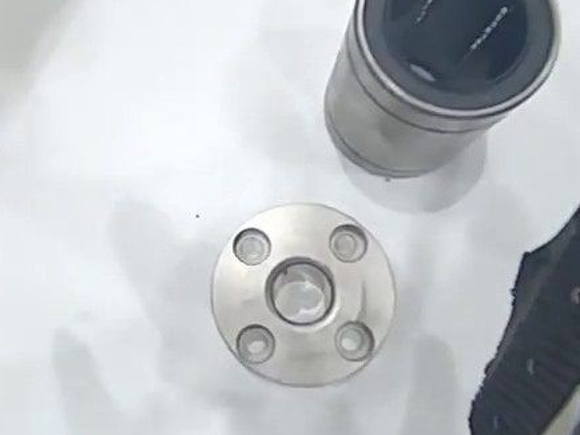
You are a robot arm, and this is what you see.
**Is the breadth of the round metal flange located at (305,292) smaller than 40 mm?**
no

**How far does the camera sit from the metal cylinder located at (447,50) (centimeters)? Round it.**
Approximately 18 cm.

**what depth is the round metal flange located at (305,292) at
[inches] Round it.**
I'd estimate 8 in.

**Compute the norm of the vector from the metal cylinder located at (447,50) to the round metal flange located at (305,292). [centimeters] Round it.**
Best guess: 9 cm.

